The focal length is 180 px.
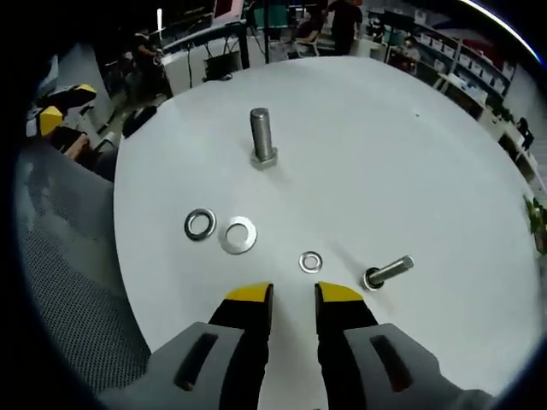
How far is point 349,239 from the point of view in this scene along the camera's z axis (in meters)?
0.157

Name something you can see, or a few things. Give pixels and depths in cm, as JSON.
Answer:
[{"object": "white round table", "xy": [410, 154], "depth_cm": 22.4}, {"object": "threaded stud", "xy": [261, 137], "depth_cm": 17.3}, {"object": "small washer", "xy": [310, 260], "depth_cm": 14.7}]

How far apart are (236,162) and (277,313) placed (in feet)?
0.562

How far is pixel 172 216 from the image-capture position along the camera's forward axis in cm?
17.2

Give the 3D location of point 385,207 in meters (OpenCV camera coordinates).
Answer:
(0.107, 0.003, 0.174)

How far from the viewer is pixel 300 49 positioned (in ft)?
5.631

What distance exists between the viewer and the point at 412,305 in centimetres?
11.8

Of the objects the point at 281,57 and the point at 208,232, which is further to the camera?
the point at 281,57

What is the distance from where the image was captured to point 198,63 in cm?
136.0

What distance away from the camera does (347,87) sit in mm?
355

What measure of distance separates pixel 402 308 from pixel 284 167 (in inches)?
7.58

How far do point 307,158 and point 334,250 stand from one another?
0.377 ft

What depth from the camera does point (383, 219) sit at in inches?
6.57

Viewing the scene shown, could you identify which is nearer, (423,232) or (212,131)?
(423,232)

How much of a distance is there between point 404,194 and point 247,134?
8.80 inches

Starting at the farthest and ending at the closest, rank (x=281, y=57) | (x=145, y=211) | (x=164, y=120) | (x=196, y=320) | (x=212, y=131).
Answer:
(x=281, y=57)
(x=164, y=120)
(x=212, y=131)
(x=145, y=211)
(x=196, y=320)

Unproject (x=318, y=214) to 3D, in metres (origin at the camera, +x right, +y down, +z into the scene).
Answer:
(0.031, 0.010, 0.171)

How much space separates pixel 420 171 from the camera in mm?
205
